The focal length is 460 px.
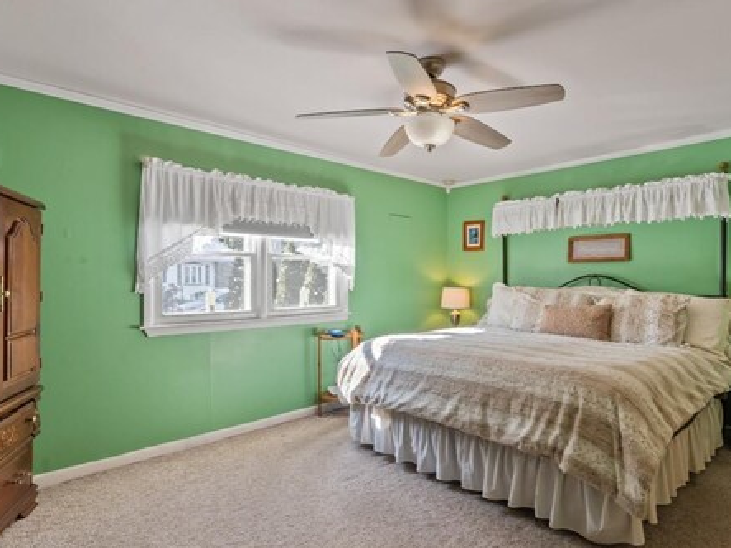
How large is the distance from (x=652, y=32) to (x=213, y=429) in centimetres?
392

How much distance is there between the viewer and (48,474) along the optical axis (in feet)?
10.2

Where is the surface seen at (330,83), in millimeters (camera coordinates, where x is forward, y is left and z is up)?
(2860, 192, 1167)

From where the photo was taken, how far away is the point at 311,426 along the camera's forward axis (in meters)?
4.05

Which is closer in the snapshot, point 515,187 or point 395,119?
point 395,119

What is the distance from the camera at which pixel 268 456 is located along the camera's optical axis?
3411mm

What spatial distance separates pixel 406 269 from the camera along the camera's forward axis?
5168 millimetres

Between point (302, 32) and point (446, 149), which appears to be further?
point (446, 149)

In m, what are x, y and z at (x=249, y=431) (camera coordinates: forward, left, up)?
(3.98, 0.93, -1.31)

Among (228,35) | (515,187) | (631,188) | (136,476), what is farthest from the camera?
(515,187)

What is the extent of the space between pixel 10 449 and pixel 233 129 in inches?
99.6

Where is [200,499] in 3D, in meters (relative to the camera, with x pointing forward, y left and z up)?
(2.81, 0.93, -1.31)

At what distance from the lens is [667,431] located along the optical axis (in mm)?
2088

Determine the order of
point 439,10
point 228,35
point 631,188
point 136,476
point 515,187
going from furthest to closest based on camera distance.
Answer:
1. point 515,187
2. point 631,188
3. point 136,476
4. point 228,35
5. point 439,10

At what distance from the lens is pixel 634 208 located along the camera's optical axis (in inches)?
151

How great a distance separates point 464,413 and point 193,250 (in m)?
2.43

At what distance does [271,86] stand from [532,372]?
233 cm

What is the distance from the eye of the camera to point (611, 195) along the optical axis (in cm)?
398

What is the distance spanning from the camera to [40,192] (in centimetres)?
314

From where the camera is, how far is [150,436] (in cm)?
352

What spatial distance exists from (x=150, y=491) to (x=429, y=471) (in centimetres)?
169

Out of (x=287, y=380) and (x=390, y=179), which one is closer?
(x=287, y=380)

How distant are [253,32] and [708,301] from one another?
350 centimetres
